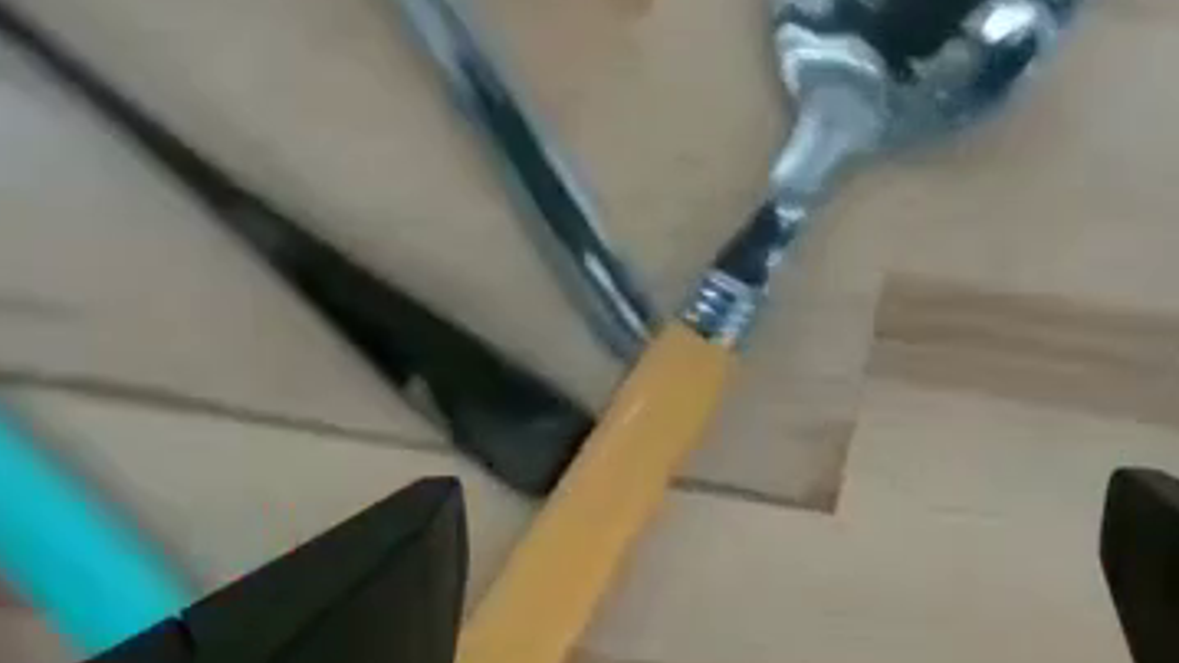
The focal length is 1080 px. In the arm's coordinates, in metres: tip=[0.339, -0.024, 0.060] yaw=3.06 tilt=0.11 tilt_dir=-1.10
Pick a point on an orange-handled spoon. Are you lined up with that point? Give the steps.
Orange-handled spoon: at (655, 428)
Spot straight below the gripper: (801, 352)
Gap right in the picture ≈ -0.023 m
Gap up in the picture ≈ -0.011 m
Picture right, in the arm's axes = (cos(yaw), sin(yaw)) = (cos(3.06), sin(3.06)) = (-0.997, 0.082)
Picture up, in the arm's axes = (-sin(yaw), cos(yaw)) = (-0.082, -0.997)
Move = gap right × picture right + gap up × picture up = -0.023 × (-0.997, 0.082) + (-0.011) × (-0.082, -0.997) = (0.024, 0.009) m
Goal = tip + move = (0.339, -0.024) + (0.024, 0.009) = (0.363, -0.015) m
Length of the move = √(0.024² + 0.009²) = 0.026 m
Lined up (within 0.02 m)? 0.026 ≥ 0.02, so no
